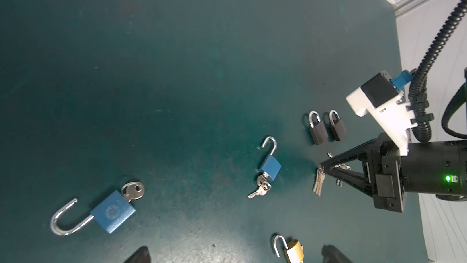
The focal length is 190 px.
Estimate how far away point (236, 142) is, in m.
0.242
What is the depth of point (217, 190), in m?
0.222
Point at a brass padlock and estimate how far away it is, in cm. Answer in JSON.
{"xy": [293, 248], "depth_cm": 26.3}
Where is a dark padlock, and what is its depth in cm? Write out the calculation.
Pixel: (318, 130)
Edges: (311, 111), (322, 142)
Apparent size = sqrt((322 - 311)**2 + (142 - 111)**2) = 33 px
True size ~ 5.3 cm
Depth = focal length * true size / apparent size = 190 * 5.3 / 33 = 30.5 cm
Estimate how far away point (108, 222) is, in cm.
15.7
